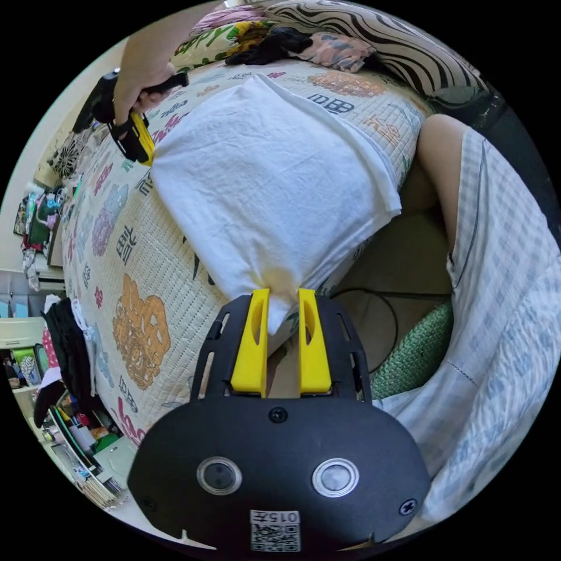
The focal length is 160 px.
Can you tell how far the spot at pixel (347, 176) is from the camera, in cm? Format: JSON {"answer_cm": 15.5}
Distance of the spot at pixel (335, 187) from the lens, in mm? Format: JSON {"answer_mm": 156}
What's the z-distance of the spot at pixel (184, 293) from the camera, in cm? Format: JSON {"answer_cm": 17.9}
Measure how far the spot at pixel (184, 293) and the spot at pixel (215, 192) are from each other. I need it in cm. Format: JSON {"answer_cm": 12.5}
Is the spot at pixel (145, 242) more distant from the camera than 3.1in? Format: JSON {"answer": true}
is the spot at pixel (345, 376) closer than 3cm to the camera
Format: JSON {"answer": false}
